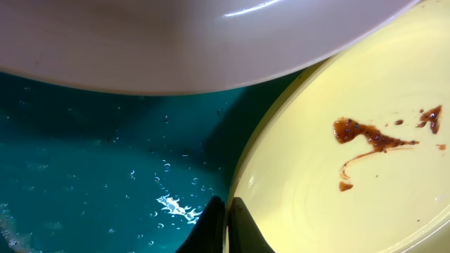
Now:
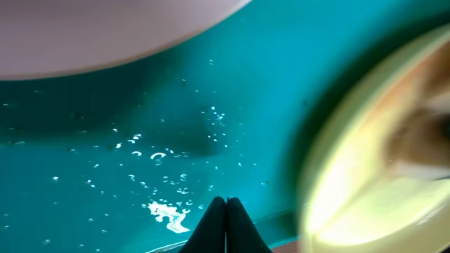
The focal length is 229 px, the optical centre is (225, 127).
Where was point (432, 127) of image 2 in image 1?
out of view
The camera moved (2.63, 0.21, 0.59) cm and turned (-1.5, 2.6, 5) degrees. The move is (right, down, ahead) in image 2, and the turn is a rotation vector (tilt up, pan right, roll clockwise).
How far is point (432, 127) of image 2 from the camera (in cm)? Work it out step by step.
Match in image 1: out of view, so can't triangulate
Depth by eye ≈ 12.9 cm
